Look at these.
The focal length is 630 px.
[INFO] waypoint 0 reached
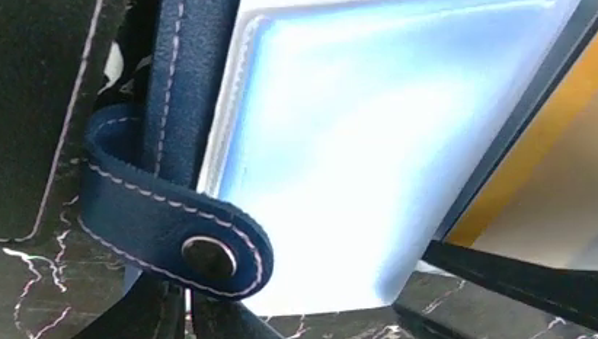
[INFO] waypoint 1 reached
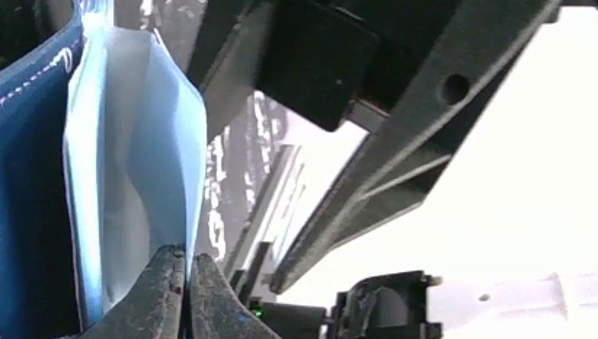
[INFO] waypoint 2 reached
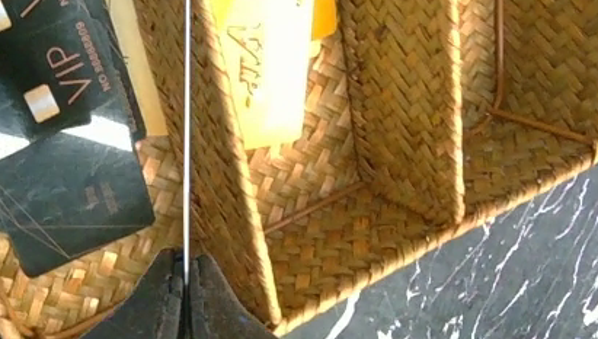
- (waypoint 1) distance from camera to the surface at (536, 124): 680 millimetres
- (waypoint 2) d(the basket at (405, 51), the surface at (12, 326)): 163 millimetres
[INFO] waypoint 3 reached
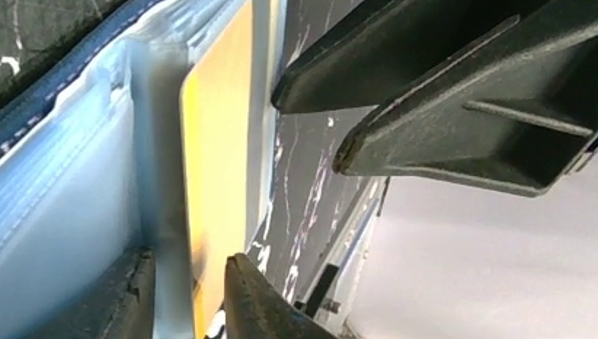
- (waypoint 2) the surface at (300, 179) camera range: 279 millimetres
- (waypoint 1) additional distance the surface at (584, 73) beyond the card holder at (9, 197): 539 millimetres
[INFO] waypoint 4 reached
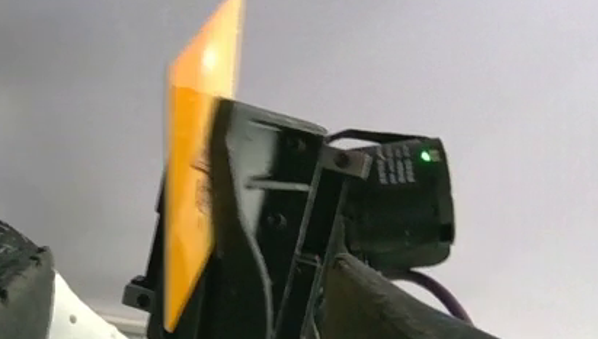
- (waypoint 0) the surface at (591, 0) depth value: 121 millimetres
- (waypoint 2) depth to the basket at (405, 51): 238 millimetres
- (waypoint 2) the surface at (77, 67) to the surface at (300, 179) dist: 114 millimetres
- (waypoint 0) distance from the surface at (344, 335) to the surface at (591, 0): 140 millimetres
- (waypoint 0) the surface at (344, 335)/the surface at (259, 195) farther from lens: The surface at (344, 335)
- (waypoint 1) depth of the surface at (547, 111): 672 millimetres
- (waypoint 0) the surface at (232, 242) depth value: 102 millimetres
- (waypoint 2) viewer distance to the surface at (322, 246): 256 millimetres
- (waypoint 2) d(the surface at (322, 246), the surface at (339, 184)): 43 millimetres
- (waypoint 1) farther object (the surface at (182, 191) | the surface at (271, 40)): The surface at (271, 40)
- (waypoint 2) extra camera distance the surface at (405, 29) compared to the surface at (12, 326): 71 millimetres
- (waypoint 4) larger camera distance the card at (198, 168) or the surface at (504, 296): The surface at (504, 296)
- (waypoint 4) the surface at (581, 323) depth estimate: 848 millimetres
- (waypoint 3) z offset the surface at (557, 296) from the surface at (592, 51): 488 millimetres
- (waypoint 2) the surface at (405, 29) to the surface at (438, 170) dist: 54 millimetres
